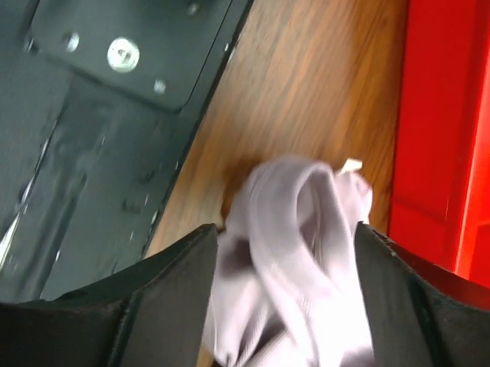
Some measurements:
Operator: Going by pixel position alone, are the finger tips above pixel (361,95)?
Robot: no
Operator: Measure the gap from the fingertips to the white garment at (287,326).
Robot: 7.9 cm
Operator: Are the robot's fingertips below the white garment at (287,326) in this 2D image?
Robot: no
